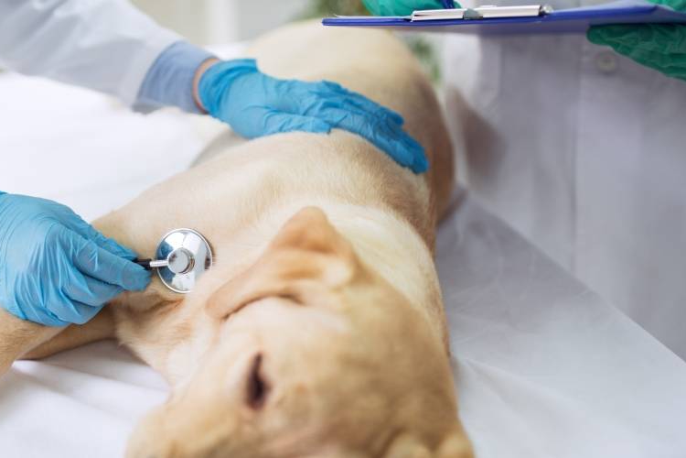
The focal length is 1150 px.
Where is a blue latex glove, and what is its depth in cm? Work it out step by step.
Position in the image: (301, 110)
Edge pixels: (198, 83), (422, 147)
Size in the image = √((422 - 198)² + (147 - 83)²) = 233 px
True size ≈ 21.1 cm
Distance from the camera = focal length · true size / size in the image = 1150 · 21.1 / 233 = 104.1 cm
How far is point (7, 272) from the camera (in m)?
0.85
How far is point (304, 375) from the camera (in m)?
0.69
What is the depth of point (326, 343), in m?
0.70
